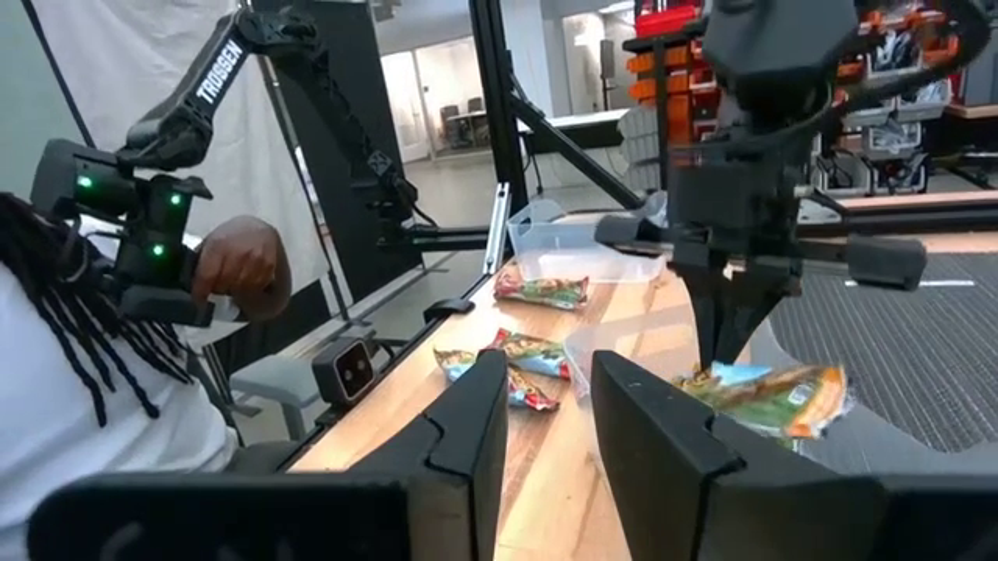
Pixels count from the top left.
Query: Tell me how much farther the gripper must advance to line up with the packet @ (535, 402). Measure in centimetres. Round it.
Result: 23
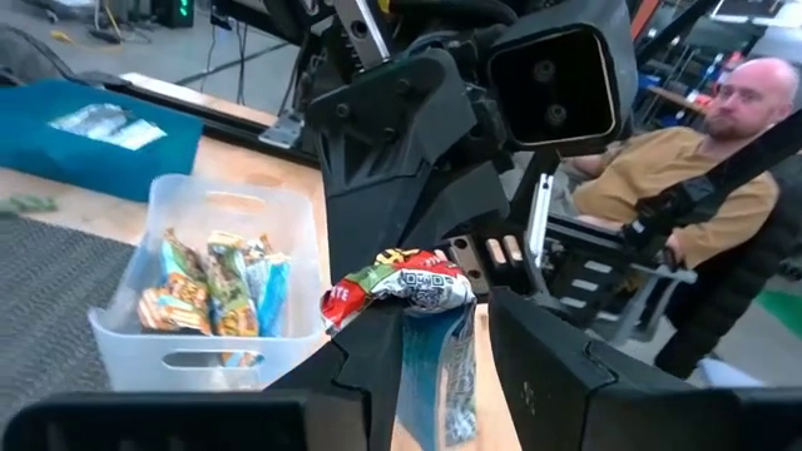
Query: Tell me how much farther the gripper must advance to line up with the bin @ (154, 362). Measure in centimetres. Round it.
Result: 10
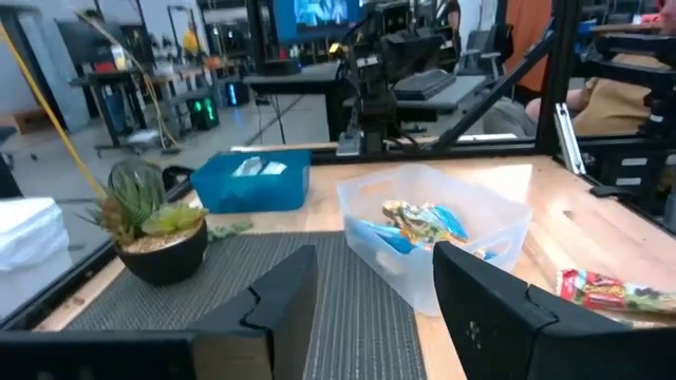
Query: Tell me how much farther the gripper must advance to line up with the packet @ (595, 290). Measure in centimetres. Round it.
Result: 17
